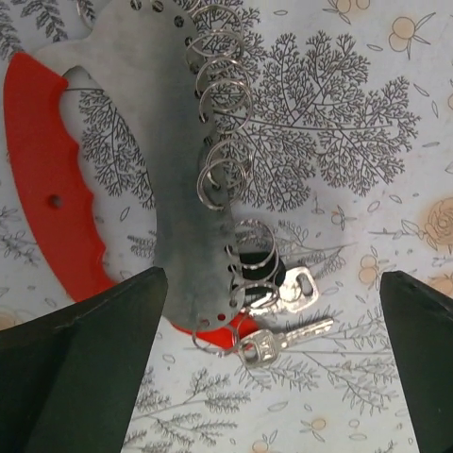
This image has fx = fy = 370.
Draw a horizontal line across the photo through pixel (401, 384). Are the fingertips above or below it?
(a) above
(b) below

a

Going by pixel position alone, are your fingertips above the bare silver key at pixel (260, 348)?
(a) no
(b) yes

b

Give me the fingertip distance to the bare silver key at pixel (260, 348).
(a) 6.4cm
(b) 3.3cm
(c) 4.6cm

a

